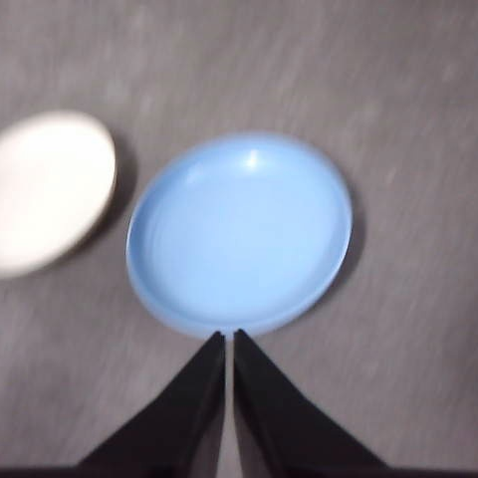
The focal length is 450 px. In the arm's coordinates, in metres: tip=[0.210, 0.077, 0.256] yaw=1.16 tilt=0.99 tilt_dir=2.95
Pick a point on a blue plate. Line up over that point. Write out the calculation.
Blue plate: pixel (240, 231)
Spot straight below the gripper: (328, 460)
Error right in the image ≈ -0.054 m
Error up in the image ≈ 0.185 m
Image right, in the arm's axes = (cos(yaw), sin(yaw)) = (cos(1.16), sin(1.16)) = (0.399, 0.917)
Image up, in the arm's axes = (-sin(yaw), cos(yaw)) = (-0.917, 0.399)
Move = error right * image right + error up * image up = -0.054 * (0.399, 0.917) + 0.185 * (-0.917, 0.399) = (-0.191, 0.024) m
New position = tip + move = (0.210, 0.077) + (-0.191, 0.024) = (0.019, 0.101) m
Length of the move = sqrt((-0.191)^2 + 0.024^2) = 0.193 m
Lined up to begin with (within 0.02 m)? 0.193 >= 0.02, so no
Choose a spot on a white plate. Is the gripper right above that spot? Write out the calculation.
White plate: pixel (30, 191)
Spot straight below the gripper: (328, 460)
Error right in the image ≈ -0.289 m
Error up in the image ≈ 0.270 m
Image right, in the arm's axes = (cos(yaw), sin(yaw)) = (cos(1.16), sin(1.16)) = (0.399, 0.917)
Image up, in the arm's axes = (-sin(yaw), cos(yaw)) = (-0.917, 0.399)
Move = error right * image right + error up * image up = -0.289 * (0.399, 0.917) + 0.270 * (-0.917, 0.399) = (-0.363, -0.157) m
New position = tip + move = (0.210, 0.077) + (-0.363, -0.157) = (-0.153, -0.080) m
Length of the move = sqrt((-0.363)^2 + (-0.157)^2) = 0.395 m
Lined up (within 0.02 m)? 0.395 >= 0.02, so no
